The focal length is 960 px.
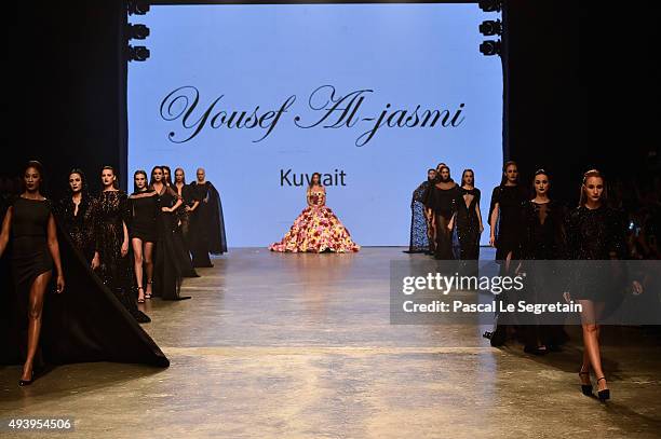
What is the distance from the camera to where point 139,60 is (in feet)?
58.7

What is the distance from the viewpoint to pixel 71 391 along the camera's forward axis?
5.61m

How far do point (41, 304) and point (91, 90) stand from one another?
23.0 feet

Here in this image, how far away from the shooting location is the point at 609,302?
5.52 m

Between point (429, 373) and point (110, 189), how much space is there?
367 cm

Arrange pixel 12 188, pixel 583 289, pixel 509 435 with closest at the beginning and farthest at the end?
1. pixel 509 435
2. pixel 583 289
3. pixel 12 188

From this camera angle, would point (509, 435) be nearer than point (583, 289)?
Yes

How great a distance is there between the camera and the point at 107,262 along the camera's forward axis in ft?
27.3

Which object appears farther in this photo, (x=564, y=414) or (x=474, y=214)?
(x=474, y=214)

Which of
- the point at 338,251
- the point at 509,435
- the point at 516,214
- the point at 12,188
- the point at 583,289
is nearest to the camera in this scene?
the point at 509,435

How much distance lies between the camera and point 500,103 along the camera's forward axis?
1944 centimetres

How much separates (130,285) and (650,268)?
15.0 feet

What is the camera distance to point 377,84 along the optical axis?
64.3ft

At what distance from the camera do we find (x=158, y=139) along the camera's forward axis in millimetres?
19438

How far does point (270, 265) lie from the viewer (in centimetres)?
1492

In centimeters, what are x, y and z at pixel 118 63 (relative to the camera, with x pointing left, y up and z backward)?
(292, 216, -1328)

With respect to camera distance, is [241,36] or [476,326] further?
[241,36]

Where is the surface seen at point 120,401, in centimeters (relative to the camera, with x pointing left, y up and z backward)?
(116, -100, -530)

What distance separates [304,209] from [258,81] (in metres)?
2.86

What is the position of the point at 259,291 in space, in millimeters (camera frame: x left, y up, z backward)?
(803, -821, -10938)

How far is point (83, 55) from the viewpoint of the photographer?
491 inches

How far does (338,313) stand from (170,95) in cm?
1147

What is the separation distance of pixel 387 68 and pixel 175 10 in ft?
14.7
